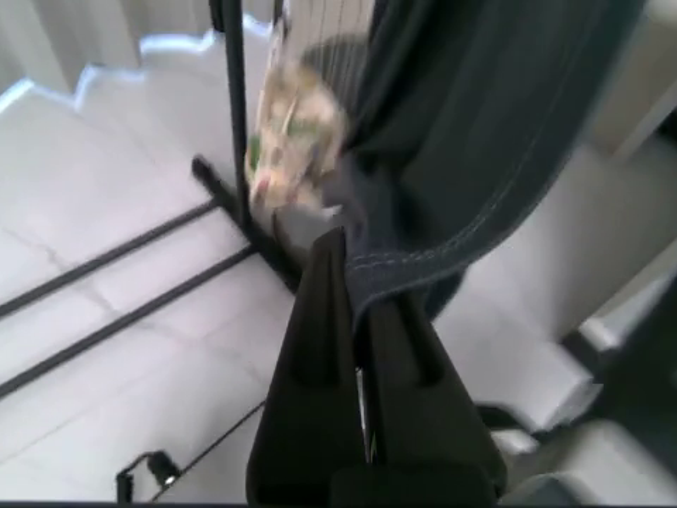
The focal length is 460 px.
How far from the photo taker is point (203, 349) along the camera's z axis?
818mm

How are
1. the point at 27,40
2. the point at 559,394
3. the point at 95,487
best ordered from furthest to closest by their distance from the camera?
the point at 27,40, the point at 559,394, the point at 95,487

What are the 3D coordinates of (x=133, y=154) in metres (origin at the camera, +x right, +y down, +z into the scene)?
(-0.481, -0.233, 1.042)

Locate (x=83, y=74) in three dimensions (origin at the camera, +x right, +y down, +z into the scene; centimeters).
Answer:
(-64.8, -45.8, 111.9)

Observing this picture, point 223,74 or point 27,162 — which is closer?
point 27,162

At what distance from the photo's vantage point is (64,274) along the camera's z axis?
0.84m

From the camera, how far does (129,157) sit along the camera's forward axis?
3.406ft

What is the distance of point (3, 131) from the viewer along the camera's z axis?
101.6cm

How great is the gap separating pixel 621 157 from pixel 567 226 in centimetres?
30.5

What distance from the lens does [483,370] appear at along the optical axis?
86.2 cm

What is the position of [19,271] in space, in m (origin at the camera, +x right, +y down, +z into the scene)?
(-0.620, 0.035, 0.843)

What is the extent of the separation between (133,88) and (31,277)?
57.9 centimetres

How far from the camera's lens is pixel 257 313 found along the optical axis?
2.860ft

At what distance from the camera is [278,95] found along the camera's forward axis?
0.46 m

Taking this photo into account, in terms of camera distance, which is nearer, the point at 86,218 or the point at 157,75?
the point at 86,218

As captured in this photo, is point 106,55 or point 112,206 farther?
point 106,55

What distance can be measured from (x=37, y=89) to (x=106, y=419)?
85.9cm

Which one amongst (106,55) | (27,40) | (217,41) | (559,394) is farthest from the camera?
(217,41)

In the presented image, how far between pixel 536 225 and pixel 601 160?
331mm

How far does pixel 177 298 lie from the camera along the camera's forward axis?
864 millimetres

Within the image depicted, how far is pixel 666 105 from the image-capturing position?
108.9 centimetres

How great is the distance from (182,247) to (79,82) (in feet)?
1.86

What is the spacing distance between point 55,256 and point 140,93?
1.662 ft
